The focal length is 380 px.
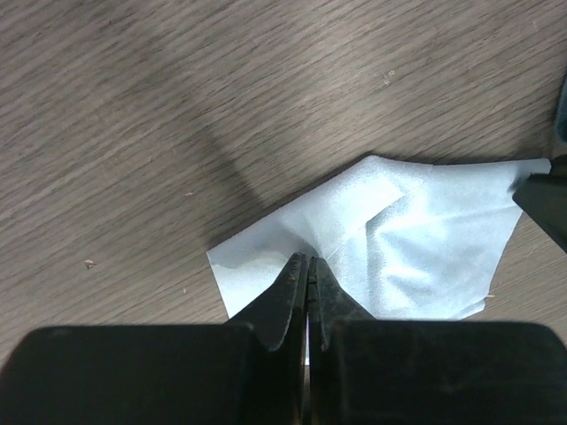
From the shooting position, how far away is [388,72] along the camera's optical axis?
0.368ft

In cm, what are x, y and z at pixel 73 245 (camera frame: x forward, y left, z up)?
(13.2, 6.9, -1.1)

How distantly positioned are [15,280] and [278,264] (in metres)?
0.090

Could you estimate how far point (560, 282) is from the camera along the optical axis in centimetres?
19.6

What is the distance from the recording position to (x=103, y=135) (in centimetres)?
11.1

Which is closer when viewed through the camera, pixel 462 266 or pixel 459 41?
pixel 459 41

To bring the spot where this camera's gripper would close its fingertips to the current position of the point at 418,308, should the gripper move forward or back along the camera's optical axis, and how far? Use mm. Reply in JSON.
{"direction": "forward", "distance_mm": 26}

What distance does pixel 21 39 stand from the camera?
0.094 meters

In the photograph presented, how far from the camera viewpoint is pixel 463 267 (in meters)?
0.168

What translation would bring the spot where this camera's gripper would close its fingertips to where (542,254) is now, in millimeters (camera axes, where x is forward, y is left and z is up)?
(30, -119, -2)

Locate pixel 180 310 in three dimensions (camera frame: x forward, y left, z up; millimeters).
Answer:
(159, 42, -40)

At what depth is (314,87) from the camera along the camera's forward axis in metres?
0.112

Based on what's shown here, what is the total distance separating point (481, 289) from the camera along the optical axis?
181mm

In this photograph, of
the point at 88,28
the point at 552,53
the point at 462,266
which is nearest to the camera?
the point at 88,28

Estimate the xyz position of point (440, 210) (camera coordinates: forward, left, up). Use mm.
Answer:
(143, -61, 1)

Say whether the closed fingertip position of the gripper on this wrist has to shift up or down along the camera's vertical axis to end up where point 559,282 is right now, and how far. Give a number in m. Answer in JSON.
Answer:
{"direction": "down", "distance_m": 0.020}

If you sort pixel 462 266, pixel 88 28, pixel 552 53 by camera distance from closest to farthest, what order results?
pixel 88 28 < pixel 552 53 < pixel 462 266

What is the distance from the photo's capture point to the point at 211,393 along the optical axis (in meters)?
0.032

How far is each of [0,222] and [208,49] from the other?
0.084m

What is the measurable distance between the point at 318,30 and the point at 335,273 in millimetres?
90

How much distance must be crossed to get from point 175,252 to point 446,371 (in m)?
0.121

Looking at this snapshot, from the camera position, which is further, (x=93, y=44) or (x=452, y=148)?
(x=452, y=148)

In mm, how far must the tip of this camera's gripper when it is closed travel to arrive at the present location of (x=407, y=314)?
62

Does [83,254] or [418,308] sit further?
[418,308]

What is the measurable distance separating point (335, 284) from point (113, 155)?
74 millimetres

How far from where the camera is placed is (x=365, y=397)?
0.099 feet
